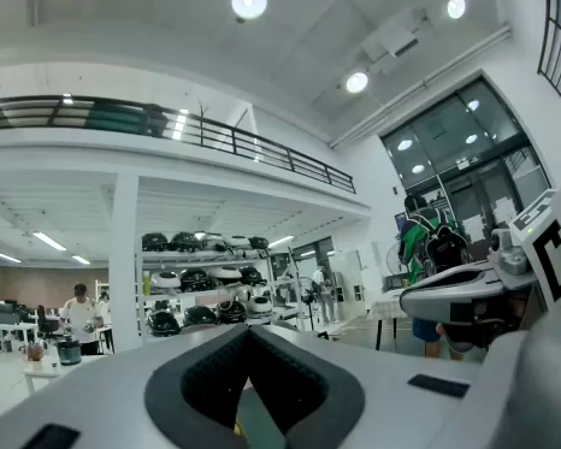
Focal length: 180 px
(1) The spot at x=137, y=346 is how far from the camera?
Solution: about 0.998 metres
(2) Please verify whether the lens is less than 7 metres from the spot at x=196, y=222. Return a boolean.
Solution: true
